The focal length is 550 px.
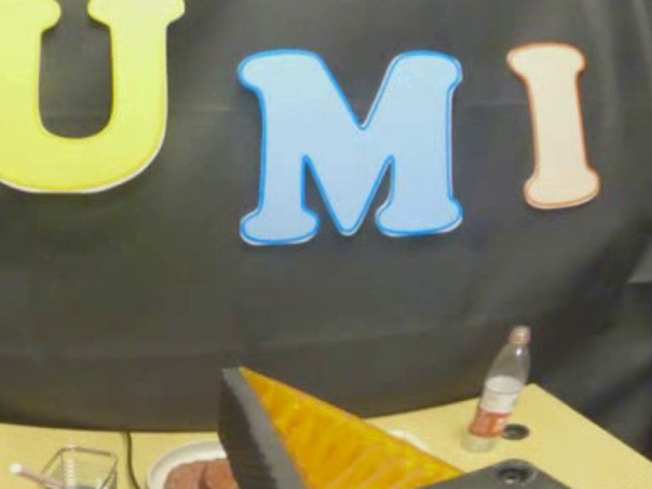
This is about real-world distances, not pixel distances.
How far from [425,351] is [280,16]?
2.197 ft

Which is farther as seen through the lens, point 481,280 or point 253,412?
point 481,280

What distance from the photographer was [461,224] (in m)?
0.907

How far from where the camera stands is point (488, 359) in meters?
0.999

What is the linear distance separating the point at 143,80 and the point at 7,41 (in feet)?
0.696

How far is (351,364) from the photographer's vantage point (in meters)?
0.904

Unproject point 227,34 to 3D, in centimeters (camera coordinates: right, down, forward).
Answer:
(-12.9, -34.5, 72.8)

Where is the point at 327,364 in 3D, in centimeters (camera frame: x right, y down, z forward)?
(1.6, 22.3, 89.0)

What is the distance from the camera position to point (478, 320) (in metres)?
0.968

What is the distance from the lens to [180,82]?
71.4 centimetres

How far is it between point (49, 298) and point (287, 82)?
505 mm

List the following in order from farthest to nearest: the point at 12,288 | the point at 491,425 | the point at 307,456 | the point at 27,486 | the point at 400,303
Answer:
the point at 400,303 > the point at 491,425 > the point at 12,288 > the point at 27,486 > the point at 307,456

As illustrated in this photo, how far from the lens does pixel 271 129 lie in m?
0.768

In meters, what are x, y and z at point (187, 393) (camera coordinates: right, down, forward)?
(-0.201, 0.276, 0.830)

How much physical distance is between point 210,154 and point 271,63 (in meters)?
0.177

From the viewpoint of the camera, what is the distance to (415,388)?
3.154 feet

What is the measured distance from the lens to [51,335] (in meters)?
0.735

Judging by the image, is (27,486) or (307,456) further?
(27,486)

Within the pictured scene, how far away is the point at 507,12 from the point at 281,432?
0.971 metres

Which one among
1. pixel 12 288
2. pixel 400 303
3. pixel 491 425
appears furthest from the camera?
pixel 400 303

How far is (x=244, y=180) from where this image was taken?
0.769 meters

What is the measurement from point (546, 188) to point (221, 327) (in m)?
0.639
